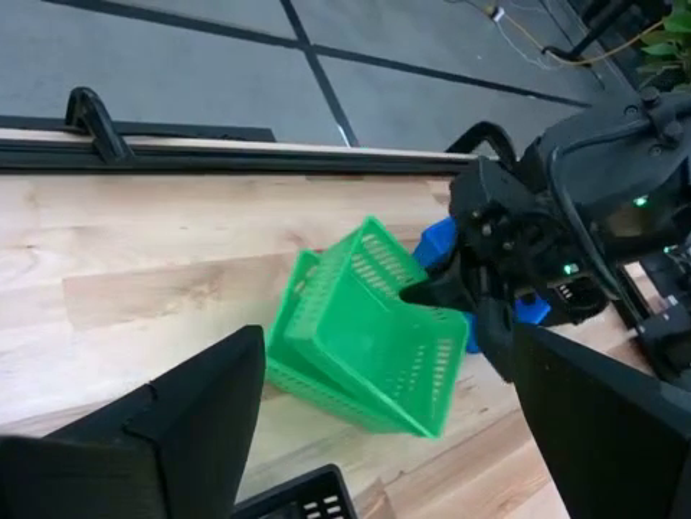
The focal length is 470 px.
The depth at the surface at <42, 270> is 33.3 cm.
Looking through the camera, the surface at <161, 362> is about 34.6 cm away.
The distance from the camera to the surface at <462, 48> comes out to 314.8 cm.
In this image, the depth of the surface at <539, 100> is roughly 346.6 cm.
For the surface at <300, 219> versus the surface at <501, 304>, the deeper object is the surface at <300, 219>.
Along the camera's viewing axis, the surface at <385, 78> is 240.5 cm out.
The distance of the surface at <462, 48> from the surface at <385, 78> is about 106.8 cm.
